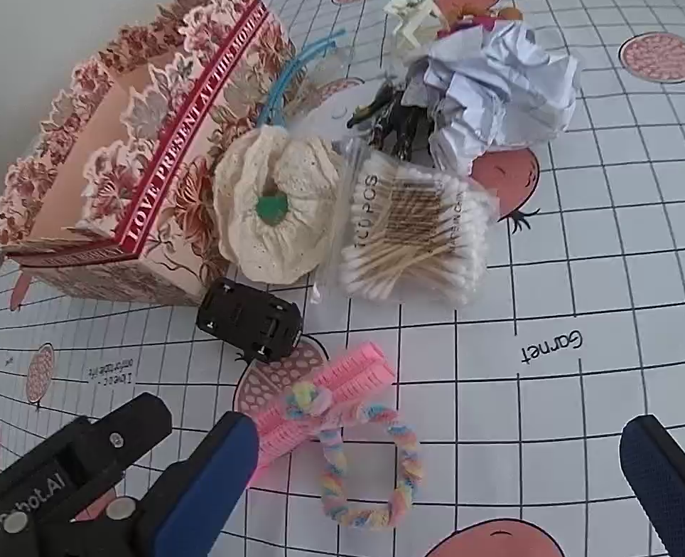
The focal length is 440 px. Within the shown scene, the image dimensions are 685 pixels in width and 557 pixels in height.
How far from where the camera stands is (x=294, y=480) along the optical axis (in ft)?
0.712

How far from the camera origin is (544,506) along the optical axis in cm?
15.5

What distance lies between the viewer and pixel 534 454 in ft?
0.546

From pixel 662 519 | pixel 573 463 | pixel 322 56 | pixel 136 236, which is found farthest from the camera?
pixel 322 56

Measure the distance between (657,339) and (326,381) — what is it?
160mm

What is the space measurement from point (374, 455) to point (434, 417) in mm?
36

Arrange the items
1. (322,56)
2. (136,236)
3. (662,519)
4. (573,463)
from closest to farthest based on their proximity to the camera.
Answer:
(662,519) < (573,463) < (136,236) < (322,56)

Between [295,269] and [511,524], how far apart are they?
0.176 meters

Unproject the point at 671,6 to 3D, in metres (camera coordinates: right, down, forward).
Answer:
(0.245, -0.222, 0.220)

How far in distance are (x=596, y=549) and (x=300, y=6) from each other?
54.7cm

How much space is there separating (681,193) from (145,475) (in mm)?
381

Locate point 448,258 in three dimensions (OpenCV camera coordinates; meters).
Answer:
(0.050, -0.009, 0.201)

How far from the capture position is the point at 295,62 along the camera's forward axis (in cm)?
34.9

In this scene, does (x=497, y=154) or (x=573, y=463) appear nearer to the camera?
(x=573, y=463)

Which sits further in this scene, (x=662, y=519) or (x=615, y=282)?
(x=615, y=282)

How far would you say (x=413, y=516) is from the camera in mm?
182

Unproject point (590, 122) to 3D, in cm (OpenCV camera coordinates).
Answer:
(14.3, -9.4, 21.5)

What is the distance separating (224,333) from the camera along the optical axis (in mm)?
248

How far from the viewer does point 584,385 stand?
0.167 m

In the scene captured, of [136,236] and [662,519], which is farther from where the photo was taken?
[136,236]

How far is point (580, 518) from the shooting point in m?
0.145

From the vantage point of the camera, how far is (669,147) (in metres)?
0.186

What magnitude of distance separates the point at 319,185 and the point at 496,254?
4.19 inches
